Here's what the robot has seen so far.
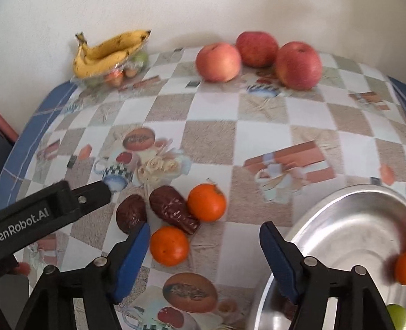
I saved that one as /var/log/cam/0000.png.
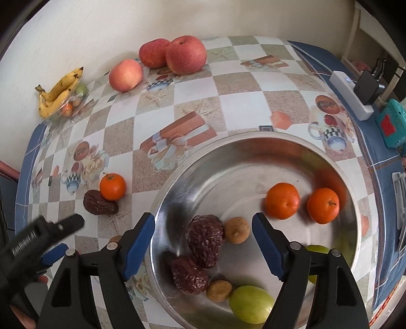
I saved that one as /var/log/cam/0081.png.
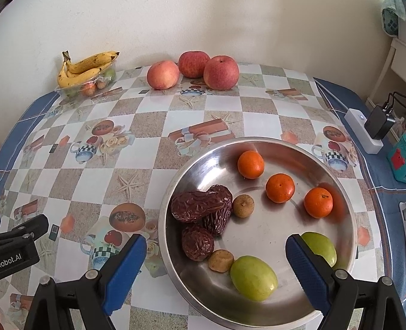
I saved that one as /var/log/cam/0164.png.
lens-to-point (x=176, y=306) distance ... 145 millimeters
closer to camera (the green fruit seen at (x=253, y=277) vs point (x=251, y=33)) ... the green fruit seen at (x=253, y=277)
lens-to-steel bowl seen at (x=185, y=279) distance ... 142 millimeters
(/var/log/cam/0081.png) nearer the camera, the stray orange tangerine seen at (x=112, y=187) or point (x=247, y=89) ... the stray orange tangerine seen at (x=112, y=187)
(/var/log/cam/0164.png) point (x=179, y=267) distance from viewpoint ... 151 millimeters
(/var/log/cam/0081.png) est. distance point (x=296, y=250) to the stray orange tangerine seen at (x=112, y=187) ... 180 millimeters
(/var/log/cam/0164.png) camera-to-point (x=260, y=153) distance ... 236 millimeters
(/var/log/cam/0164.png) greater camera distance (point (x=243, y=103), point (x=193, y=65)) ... point (x=193, y=65)
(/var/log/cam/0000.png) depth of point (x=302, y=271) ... 64 millimeters
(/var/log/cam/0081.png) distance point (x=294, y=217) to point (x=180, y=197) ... 122 millimeters
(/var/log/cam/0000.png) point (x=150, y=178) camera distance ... 207 millimeters
